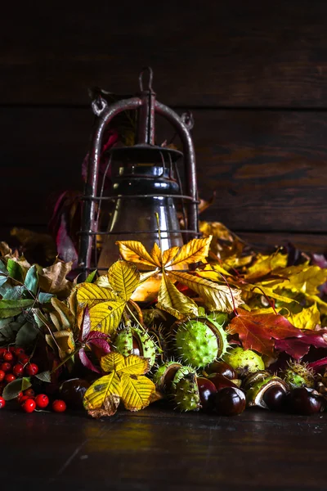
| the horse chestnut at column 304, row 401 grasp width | 29 mm |
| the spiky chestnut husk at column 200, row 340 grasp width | 47 mm |
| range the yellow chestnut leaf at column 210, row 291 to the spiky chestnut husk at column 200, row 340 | 56 mm |
